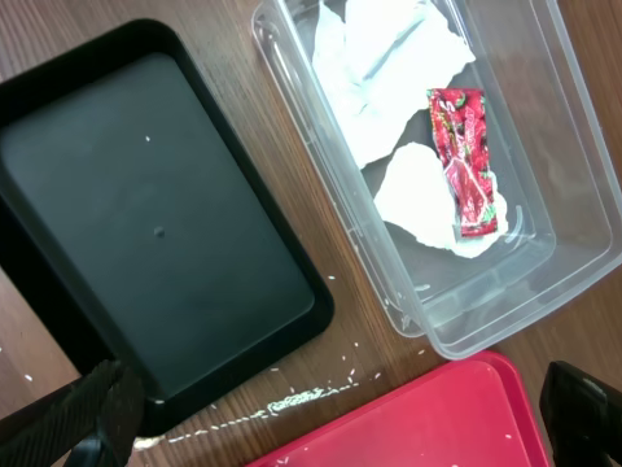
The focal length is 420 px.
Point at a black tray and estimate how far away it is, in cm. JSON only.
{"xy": [88, 162], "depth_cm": 32.9}
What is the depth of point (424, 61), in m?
0.37
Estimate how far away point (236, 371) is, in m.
0.36
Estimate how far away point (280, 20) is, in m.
0.29
